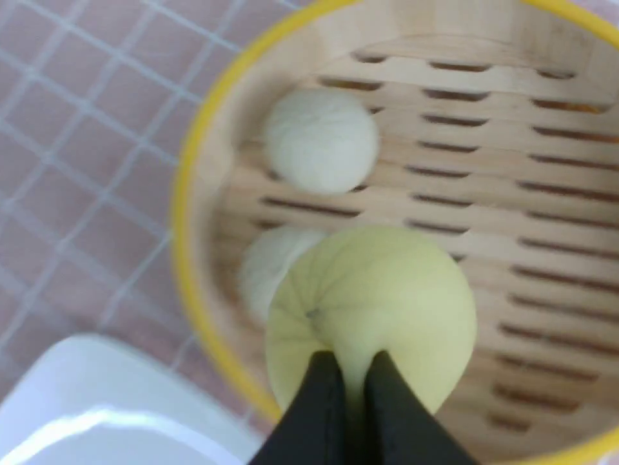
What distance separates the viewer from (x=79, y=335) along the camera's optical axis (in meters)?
0.338

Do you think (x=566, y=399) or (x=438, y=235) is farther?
(x=438, y=235)

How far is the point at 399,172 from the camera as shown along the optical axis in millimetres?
282

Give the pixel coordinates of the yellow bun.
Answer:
(372,291)

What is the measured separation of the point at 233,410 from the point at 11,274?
0.578ft

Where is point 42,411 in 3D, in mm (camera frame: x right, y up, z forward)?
(-147, -99, 328)

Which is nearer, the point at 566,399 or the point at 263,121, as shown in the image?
the point at 566,399

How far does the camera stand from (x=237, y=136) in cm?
28.4

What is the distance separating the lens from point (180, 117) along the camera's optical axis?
1.166 ft

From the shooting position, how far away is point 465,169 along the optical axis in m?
0.272

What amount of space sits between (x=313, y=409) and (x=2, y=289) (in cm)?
34.0

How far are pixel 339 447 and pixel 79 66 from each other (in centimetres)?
36.9

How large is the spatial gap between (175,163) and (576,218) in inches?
8.72

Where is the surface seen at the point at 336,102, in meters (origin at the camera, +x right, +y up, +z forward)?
(0.012, 0.058, 0.264)

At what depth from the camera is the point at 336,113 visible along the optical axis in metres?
0.260

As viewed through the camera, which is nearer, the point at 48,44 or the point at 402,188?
the point at 402,188

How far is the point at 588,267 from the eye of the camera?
240mm

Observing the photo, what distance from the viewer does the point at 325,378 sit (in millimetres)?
100
